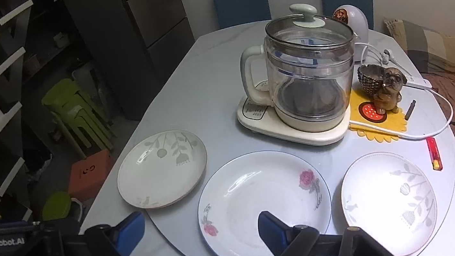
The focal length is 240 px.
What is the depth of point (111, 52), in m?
1.479
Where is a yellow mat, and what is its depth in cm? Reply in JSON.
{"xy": [394, 122], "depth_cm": 39.4}
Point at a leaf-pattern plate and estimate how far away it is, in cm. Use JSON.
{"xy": [162, 169], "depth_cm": 48.7}
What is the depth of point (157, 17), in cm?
134.5
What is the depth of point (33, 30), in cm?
155.4
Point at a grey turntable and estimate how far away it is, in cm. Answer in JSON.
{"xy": [217, 94], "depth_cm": 61.7}
